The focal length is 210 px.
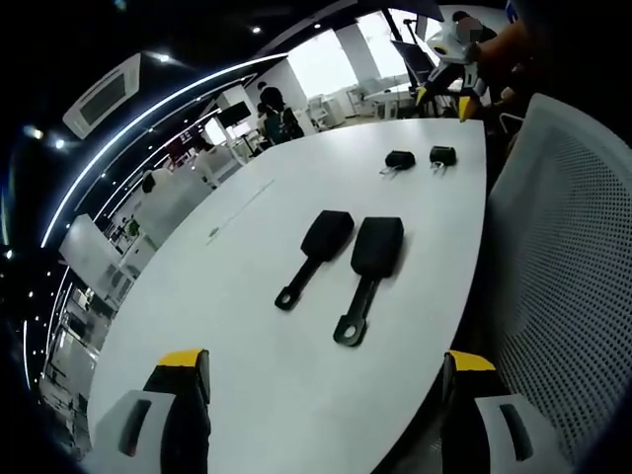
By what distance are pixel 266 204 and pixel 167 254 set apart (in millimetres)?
476

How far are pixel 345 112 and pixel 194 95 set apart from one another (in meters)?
3.675

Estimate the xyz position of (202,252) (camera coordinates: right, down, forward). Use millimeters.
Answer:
(-300, 0, 450)

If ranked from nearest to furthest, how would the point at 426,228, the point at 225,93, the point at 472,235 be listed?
the point at 472,235, the point at 426,228, the point at 225,93

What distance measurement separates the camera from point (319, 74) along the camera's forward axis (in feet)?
10.746

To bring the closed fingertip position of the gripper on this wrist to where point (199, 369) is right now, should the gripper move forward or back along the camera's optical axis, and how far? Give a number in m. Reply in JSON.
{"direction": "back", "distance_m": 0.043}

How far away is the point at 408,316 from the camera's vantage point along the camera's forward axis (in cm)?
17.7

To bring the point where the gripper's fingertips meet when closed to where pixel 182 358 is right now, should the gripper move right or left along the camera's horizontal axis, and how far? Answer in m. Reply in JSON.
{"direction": "left", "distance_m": 0.073}

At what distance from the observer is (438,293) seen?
176 mm

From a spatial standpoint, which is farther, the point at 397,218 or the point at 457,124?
the point at 457,124

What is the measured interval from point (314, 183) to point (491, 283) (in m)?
0.366

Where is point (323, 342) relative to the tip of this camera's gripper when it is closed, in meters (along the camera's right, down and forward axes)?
(-0.006, 0.031, 0.080)

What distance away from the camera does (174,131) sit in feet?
12.240

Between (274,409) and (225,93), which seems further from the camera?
(225,93)

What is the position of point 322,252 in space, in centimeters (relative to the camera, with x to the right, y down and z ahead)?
(-0.4, 0.0, 26.2)

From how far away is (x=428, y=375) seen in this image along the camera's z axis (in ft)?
0.441

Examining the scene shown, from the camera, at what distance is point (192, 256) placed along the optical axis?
1.536ft

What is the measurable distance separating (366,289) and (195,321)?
29.3cm

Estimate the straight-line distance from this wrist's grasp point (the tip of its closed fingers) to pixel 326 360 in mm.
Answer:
79

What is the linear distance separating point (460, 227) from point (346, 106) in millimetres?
4511

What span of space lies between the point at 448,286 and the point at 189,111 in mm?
6156

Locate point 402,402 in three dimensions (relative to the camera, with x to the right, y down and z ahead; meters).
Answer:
(0.062, 0.121, 0.129)

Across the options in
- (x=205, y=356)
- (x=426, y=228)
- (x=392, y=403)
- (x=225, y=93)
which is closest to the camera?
(x=205, y=356)

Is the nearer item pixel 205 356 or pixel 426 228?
pixel 205 356

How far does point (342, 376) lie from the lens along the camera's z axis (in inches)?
6.48

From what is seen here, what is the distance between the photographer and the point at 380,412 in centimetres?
13.0

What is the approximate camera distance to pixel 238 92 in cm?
382.4
